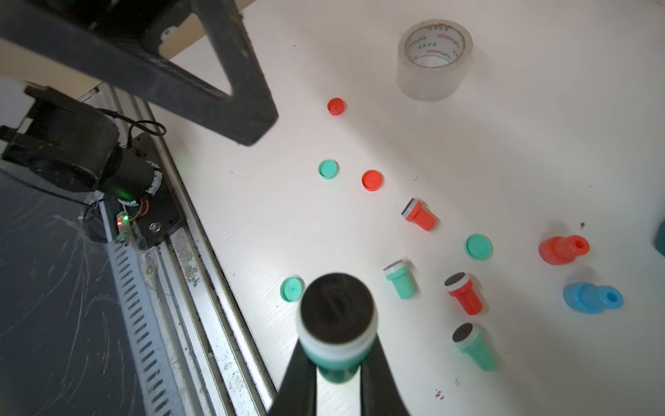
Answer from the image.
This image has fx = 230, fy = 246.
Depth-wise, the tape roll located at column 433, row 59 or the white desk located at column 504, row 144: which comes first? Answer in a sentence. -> Weighing the tape roll located at column 433, row 59 against the white desk located at column 504, row 144 for camera distance, the nearer is the white desk.
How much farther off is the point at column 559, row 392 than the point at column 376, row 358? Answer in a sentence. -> With the point at column 376, row 358 set to zero depth, the point at column 559, row 392 sits at 14.0cm.
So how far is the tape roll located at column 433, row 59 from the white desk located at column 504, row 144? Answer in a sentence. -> Between the tape roll located at column 433, row 59 and the white desk located at column 504, row 144, the distance is 16.2cm.
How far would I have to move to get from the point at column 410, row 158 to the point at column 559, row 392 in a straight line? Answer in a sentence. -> The vector from the point at column 410, row 158 to the point at column 559, row 392 has a length of 26.4cm.
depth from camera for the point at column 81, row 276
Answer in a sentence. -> The z-distance from the camera to the point at column 81, row 276 is 34.3cm.
